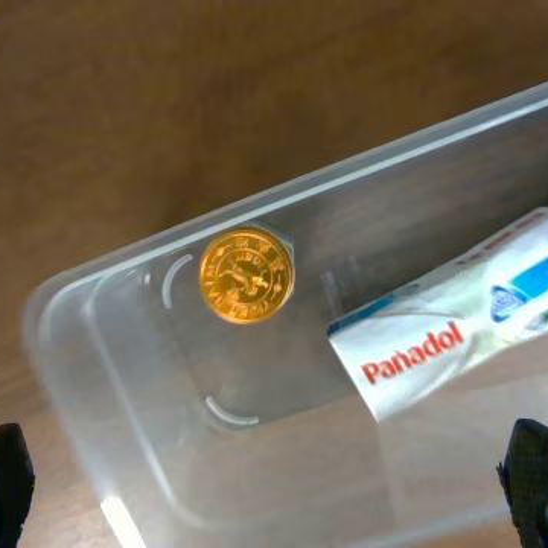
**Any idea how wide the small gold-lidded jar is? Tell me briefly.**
Looks like 4.0 centimeters.

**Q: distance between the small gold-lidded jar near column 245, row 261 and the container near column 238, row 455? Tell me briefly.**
roughly 13.5 centimeters

